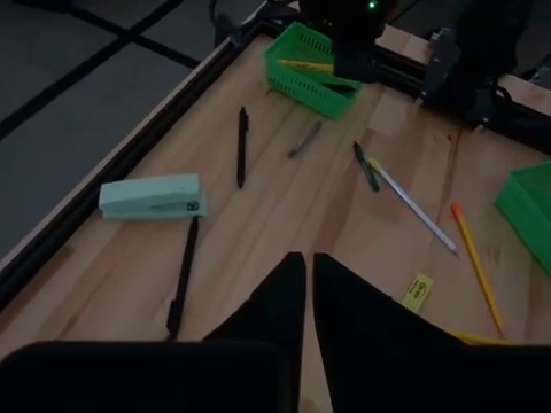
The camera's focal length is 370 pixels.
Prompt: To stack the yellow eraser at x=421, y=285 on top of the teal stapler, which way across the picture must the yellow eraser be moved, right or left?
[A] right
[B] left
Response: [B] left

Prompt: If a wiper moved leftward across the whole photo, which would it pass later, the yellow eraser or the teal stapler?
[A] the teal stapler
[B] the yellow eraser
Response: [A] the teal stapler

